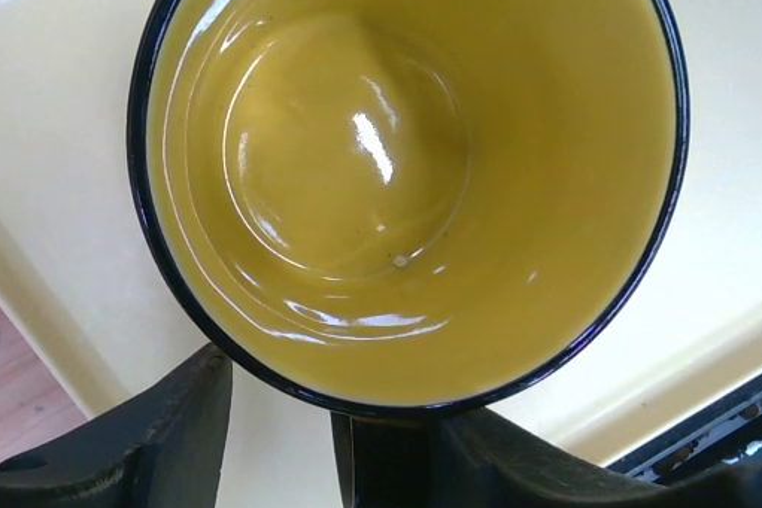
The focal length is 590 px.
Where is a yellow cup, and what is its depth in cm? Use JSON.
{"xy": [407, 137], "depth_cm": 14.6}
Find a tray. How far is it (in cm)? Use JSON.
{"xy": [3, 54], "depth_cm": 15.4}
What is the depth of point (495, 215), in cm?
13.0
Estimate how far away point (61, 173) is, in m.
0.16
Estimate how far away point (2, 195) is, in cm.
16.2
